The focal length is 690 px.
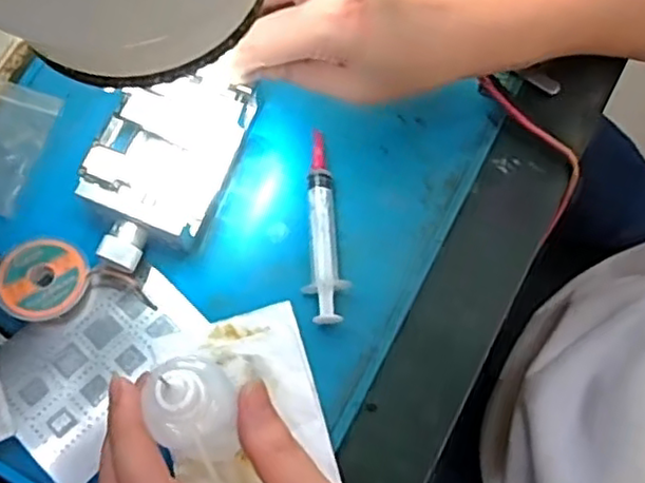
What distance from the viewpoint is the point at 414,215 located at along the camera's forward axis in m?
0.365

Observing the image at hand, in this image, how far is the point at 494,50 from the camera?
0.336 metres

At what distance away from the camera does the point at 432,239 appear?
36.2cm

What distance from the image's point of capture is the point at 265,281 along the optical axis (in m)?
0.354

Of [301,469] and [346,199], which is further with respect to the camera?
[346,199]

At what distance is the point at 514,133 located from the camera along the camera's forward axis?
377mm

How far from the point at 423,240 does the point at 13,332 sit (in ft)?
0.700

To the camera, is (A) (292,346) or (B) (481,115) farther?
(B) (481,115)

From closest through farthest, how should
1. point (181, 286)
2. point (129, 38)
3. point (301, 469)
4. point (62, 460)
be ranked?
point (129, 38), point (301, 469), point (62, 460), point (181, 286)

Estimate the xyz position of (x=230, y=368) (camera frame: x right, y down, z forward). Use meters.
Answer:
(-0.045, 0.062, 0.335)

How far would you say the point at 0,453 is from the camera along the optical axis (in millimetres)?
326

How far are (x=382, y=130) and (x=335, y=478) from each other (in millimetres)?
184

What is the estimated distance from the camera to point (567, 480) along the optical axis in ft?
1.239

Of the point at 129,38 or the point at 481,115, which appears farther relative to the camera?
the point at 481,115

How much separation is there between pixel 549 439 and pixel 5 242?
1.060ft

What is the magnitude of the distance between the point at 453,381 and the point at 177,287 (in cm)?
14.8

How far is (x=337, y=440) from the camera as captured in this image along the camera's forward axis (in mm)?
327

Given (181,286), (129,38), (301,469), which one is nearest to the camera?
(129,38)

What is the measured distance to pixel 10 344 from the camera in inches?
13.42

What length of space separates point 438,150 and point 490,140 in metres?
0.028

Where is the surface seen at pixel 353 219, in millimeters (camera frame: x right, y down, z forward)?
(16, -11, 363)

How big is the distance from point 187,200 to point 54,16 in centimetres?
15.4

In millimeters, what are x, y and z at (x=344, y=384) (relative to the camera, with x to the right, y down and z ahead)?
(11, 70, 337)
